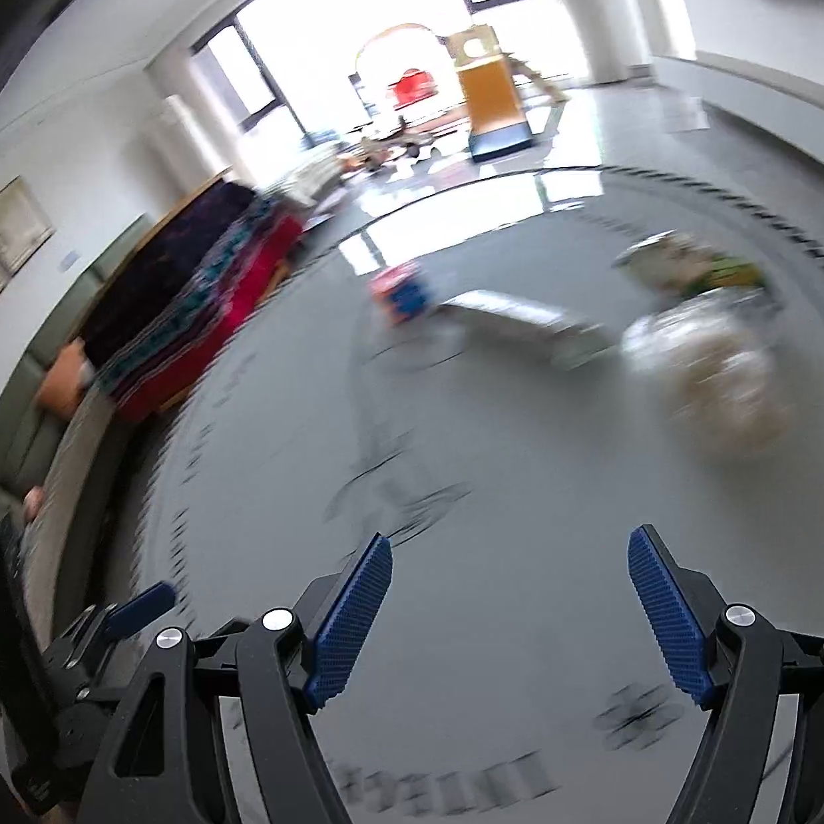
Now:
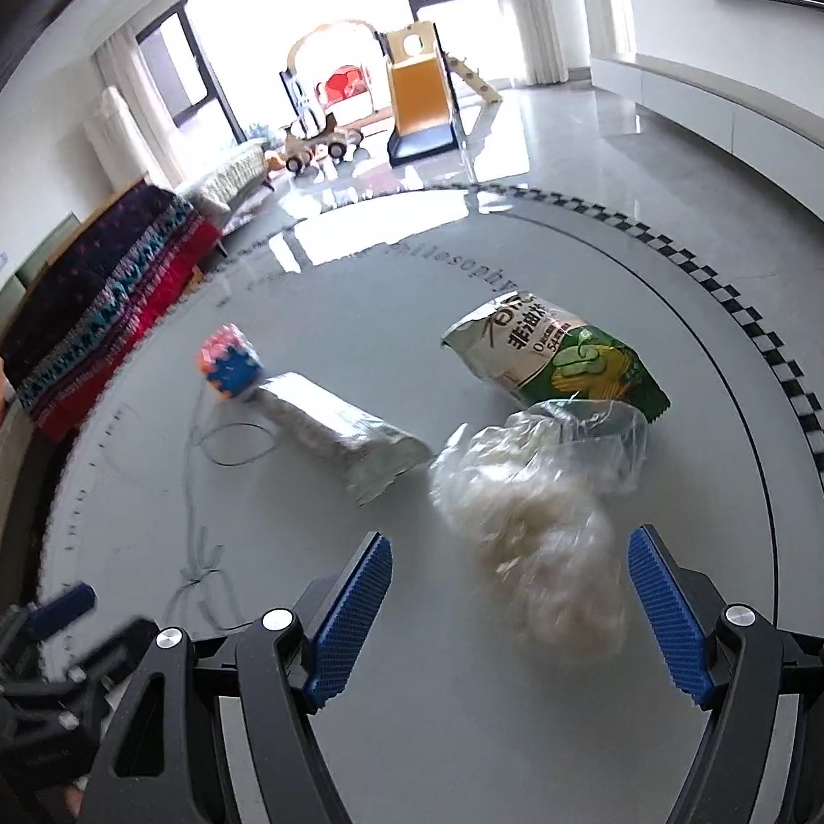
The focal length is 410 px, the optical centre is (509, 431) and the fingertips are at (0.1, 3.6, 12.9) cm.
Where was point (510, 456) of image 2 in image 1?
[695, 317]
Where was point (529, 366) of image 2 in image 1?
[690, 272]
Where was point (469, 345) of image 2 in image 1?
[639, 262]
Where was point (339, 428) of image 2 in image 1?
[541, 319]
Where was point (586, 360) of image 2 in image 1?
[733, 267]
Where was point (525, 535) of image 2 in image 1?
[718, 359]
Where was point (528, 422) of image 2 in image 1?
[699, 302]
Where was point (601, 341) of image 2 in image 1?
[740, 258]
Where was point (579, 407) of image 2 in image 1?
[736, 292]
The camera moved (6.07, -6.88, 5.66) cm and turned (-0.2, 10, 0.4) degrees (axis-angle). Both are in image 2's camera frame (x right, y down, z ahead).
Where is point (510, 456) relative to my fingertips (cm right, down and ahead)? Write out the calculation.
Same point in image 1: (695, 317)
Lens distortion: too large to triangulate
Depth by eye ≈ 14.9 cm
Right of the camera = (x - centre x) * depth / focal length = (510 - 509) * 14.9 / 410 = 0.0 cm
Down from the camera = (y - centre y) * depth / focal length = (456 - 431) * 14.9 / 410 = 0.9 cm
Offset = (right, down, depth) - fingertips = (0.0, 0.9, 14.9) - (0.1, 3.6, 12.9) = (-0.1, -2.7, 2.0) cm
Would the fingertips close on that exact spot? no
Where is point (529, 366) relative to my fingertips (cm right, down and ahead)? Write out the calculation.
Same point in image 1: (690, 272)
Lens distortion: too large to triangulate
Depth by eye ≈ 17.4 cm
Right of the camera = (x - centre x) * depth / focal length = (529 - 509) * 17.4 / 410 = 0.8 cm
Down from the camera = (y - centre y) * depth / focal length = (366 - 431) * 17.4 / 410 = -2.8 cm
Offset = (right, down, depth) - fingertips = (0.8, -2.8, 17.4) - (0.1, 3.6, 12.9) = (0.7, -6.4, 4.5) cm
Would the fingertips close on that exact spot? no
